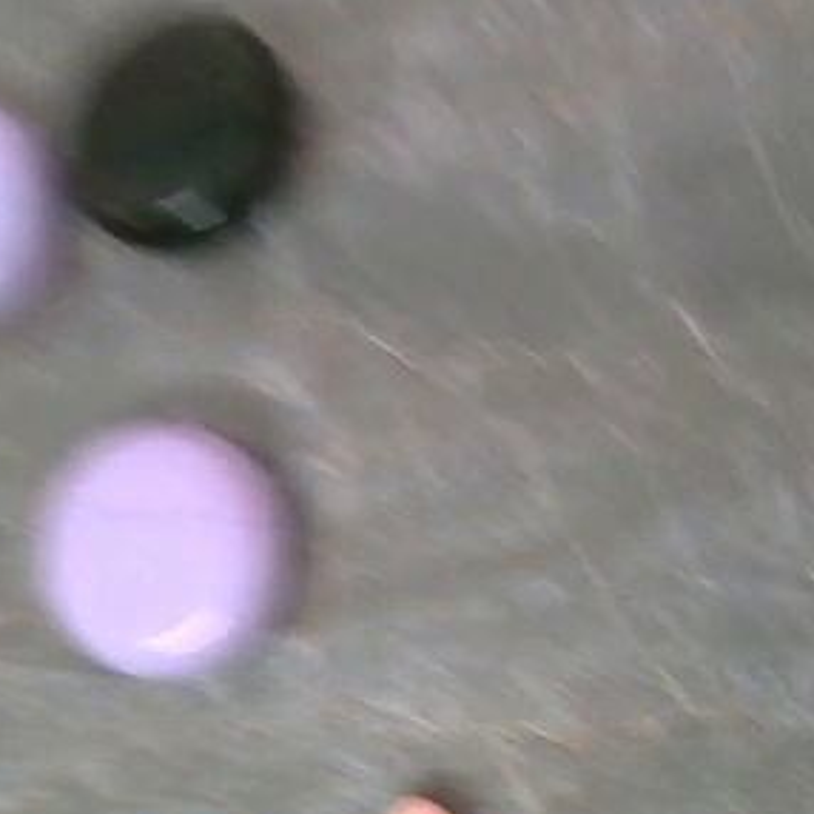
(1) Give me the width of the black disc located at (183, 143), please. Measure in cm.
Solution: I'd estimate 4.4 centimeters.
